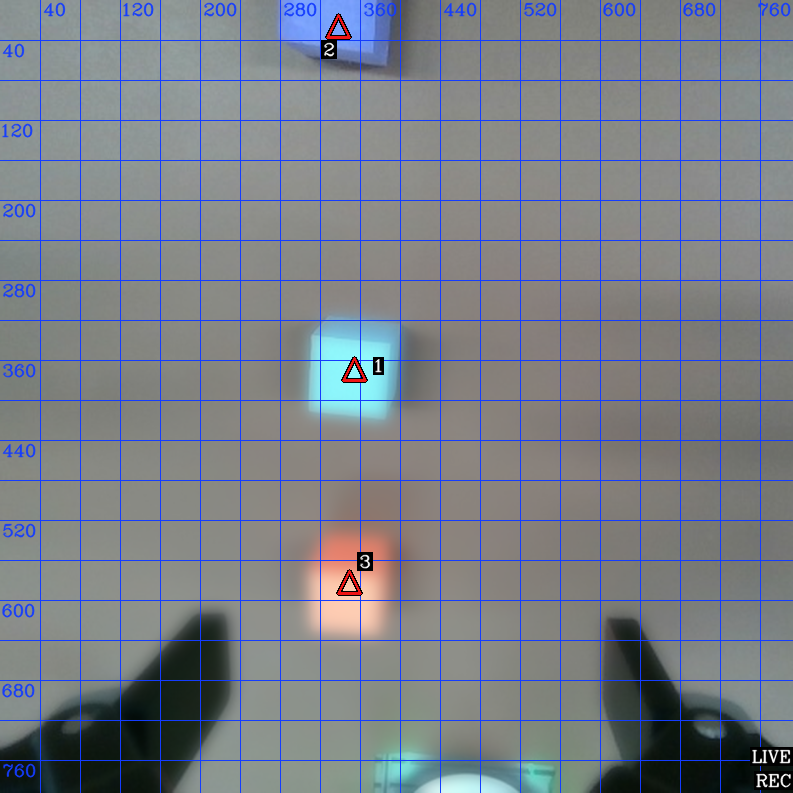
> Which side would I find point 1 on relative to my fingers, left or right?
left
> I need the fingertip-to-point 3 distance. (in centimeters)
39.8 cm
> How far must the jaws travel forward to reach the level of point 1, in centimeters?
31.1 cm
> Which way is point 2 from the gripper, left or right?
left
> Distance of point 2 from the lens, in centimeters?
39.3 cm
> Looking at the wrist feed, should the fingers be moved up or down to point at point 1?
up
